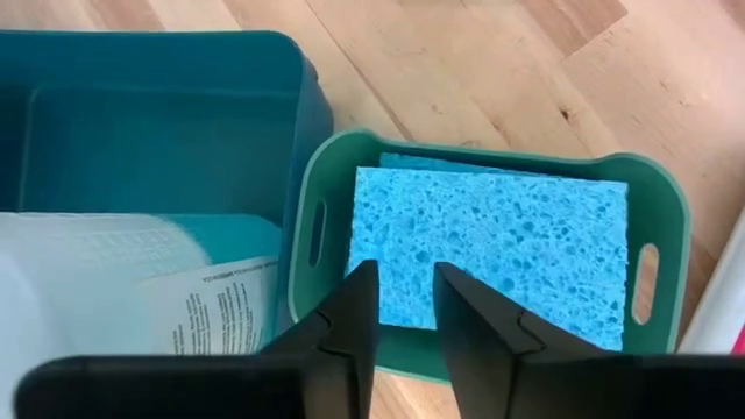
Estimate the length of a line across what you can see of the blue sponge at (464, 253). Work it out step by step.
Real size ~ 10.1 cm
Edges: (352, 244), (626, 266)
Apparent size = sqrt((626 - 352)**2 + (266 - 244)**2) = 275 px
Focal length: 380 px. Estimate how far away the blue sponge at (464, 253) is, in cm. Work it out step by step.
Depth = focal length * real size / apparent size = 380 * 10.1 / 275 = 14.0 cm
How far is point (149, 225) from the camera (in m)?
0.14
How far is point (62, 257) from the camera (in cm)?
9.9
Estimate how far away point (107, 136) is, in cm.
26.2
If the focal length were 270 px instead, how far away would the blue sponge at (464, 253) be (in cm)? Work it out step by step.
Depth = focal length * real size / apparent size = 270 * 10.1 / 275 = 9.9 cm
